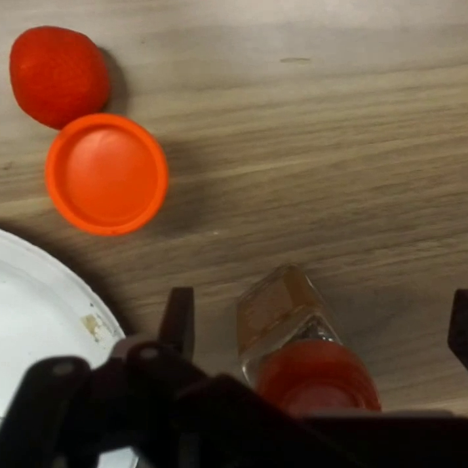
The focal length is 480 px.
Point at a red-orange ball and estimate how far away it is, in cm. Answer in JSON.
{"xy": [58, 75], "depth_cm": 20.2}
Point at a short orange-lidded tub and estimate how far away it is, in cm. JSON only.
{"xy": [107, 174], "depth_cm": 20.4}
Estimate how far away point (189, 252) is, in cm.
26.4
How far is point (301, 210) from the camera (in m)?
0.26
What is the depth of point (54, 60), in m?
0.20
